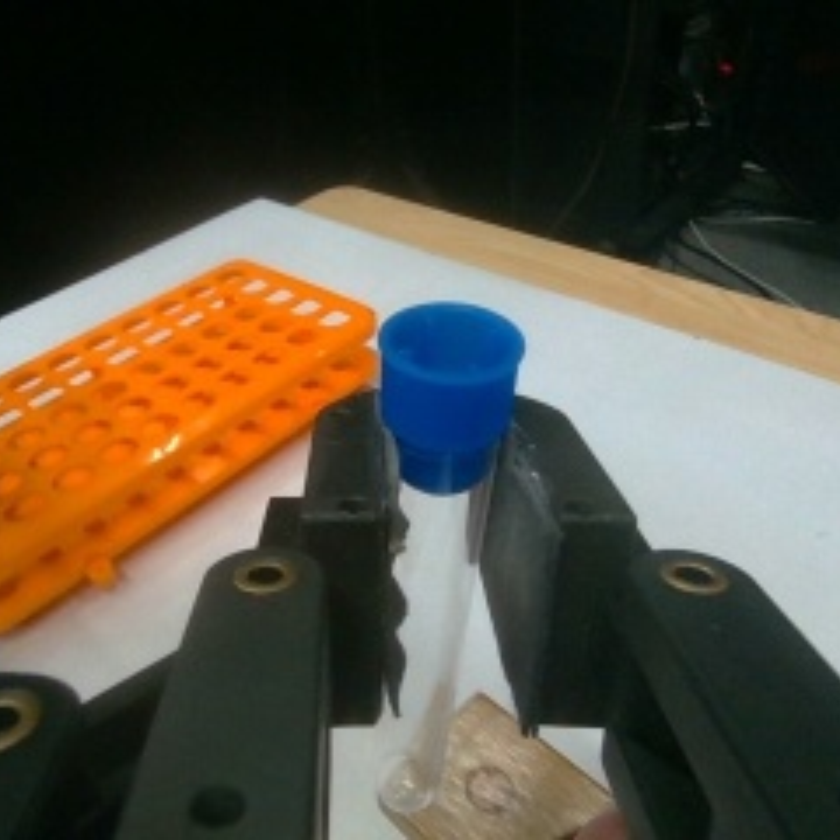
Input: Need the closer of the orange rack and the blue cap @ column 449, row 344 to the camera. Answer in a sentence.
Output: Measured from the camera, the closer of the orange rack and the blue cap @ column 449, row 344 is the blue cap.
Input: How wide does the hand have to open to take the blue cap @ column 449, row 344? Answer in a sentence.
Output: The real width of the blue cap @ column 449, row 344 is roughly 12mm.
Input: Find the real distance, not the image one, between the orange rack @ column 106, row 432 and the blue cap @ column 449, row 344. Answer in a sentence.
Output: Going straight from the orange rack @ column 106, row 432 to the blue cap @ column 449, row 344 covers 303mm.
